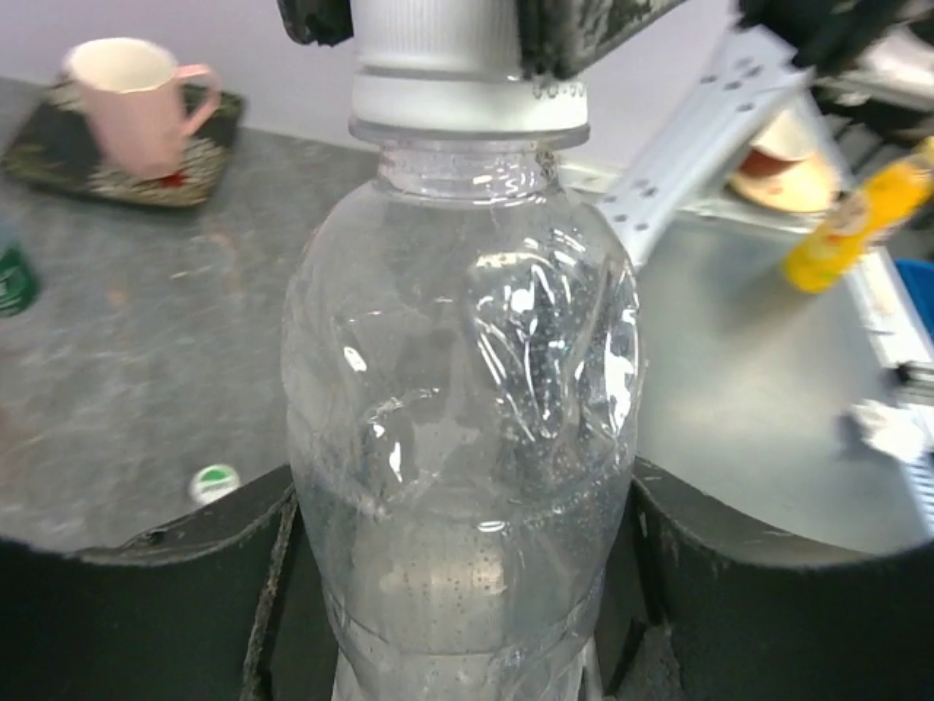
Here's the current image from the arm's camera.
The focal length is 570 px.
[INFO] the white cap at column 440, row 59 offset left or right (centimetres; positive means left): 0.2
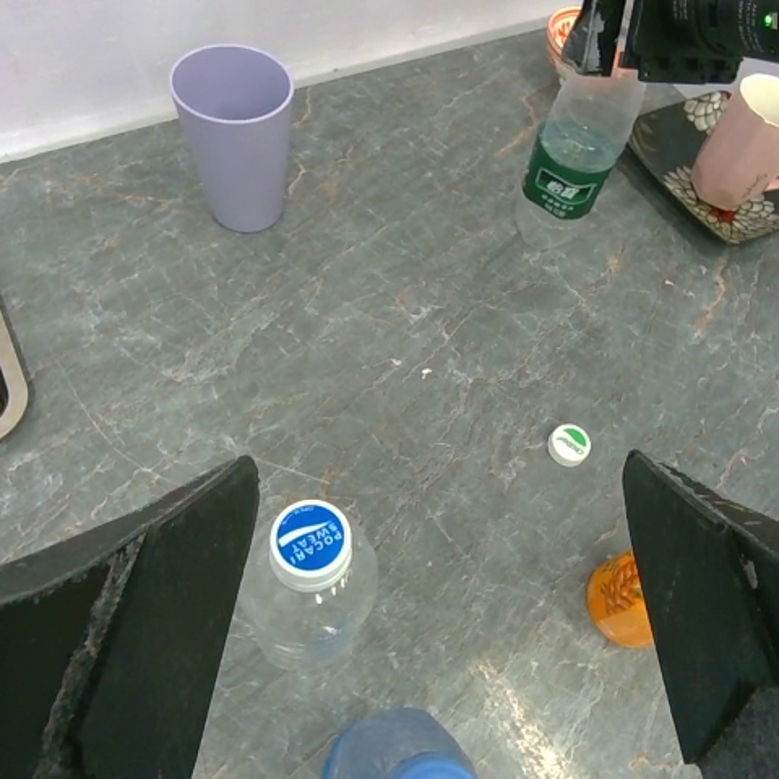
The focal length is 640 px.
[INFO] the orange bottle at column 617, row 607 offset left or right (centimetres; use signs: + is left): -11.2
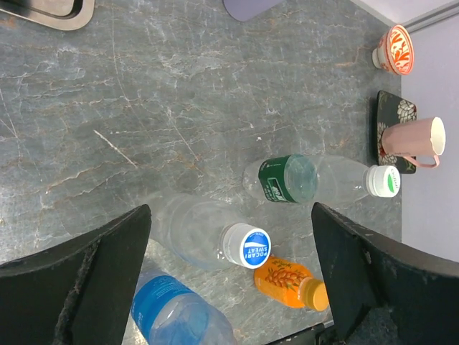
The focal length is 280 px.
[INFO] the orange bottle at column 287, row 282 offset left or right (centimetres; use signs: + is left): -8.1
